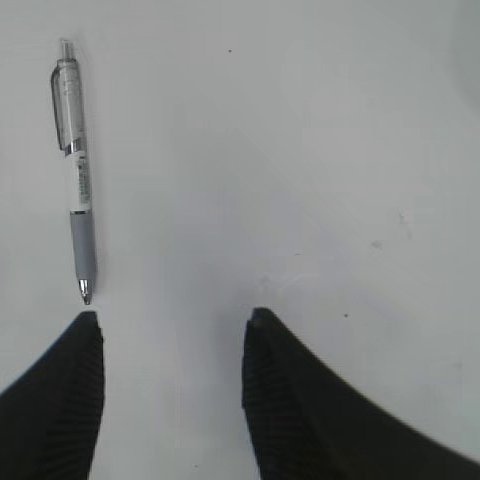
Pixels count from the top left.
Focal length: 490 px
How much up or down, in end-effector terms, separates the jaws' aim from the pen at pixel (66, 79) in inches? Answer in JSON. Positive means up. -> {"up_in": 1.3}
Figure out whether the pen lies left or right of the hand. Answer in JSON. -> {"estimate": "left"}
